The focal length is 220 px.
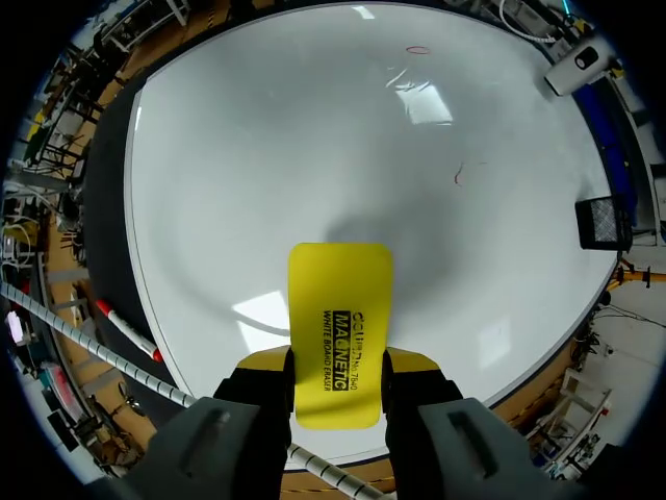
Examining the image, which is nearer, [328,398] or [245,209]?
[328,398]

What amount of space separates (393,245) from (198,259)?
0.164 meters

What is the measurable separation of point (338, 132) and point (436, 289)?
0.501ft

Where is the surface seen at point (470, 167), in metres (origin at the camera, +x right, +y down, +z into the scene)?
(0.123, -0.082, 0.166)

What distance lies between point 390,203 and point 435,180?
4.7 cm

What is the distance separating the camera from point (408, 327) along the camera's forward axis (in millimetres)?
167

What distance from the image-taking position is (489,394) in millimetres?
171

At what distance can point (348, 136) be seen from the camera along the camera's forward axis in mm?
164

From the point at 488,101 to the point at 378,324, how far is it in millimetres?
275

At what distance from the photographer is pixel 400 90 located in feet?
0.536

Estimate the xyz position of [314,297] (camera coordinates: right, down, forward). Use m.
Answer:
(-0.010, 0.018, 0.092)

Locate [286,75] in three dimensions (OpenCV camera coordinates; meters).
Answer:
(-0.052, -0.180, 0.162)

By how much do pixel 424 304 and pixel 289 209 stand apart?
0.429ft

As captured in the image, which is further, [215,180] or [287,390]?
[215,180]

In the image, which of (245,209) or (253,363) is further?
(245,209)

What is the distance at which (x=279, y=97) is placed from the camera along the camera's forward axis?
0.162 m

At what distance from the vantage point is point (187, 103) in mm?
159

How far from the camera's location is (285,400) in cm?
6.5

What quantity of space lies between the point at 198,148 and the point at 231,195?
0.229ft

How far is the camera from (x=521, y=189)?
0.549 feet

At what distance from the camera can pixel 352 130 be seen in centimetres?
16.4
